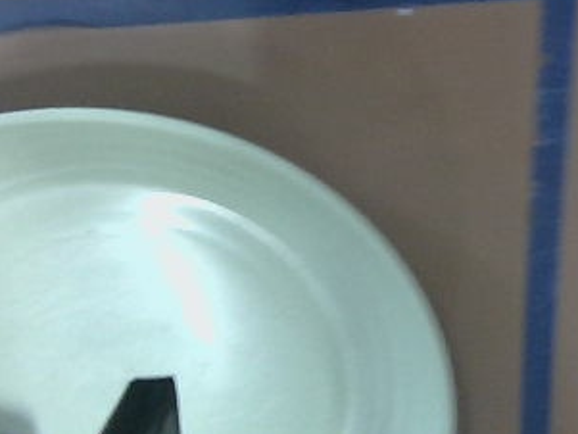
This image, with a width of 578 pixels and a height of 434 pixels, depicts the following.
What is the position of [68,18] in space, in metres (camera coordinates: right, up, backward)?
(-0.055, 0.050, -0.232)

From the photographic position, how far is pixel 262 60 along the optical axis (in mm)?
234

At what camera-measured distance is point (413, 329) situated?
9.68 inches

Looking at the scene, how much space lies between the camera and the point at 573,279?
0.258 metres

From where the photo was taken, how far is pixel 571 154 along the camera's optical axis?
0.791 ft

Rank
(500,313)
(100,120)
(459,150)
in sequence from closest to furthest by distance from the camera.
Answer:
(100,120) < (459,150) < (500,313)

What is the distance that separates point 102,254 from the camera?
25.3cm

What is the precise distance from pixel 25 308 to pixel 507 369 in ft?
0.467

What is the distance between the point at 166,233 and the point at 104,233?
0.65 inches

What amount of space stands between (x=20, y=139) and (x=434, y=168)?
10.7cm

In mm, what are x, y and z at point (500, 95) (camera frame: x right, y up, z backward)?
(56, 33, -235)

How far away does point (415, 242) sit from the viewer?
255 mm

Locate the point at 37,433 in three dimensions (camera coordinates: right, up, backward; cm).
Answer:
(-7.5, -6.5, -28.1)

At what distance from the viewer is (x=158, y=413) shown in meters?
0.136

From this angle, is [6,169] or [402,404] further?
[402,404]

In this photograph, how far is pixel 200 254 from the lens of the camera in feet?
0.823

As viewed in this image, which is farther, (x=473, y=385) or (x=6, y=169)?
(x=473, y=385)

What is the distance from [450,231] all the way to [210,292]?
0.070 metres

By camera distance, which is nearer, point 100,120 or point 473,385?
point 100,120

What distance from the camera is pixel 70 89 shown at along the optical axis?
241 mm

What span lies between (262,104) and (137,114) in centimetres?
3.6

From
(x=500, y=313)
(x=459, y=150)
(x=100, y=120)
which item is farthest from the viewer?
(x=500, y=313)

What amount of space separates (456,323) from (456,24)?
0.298ft
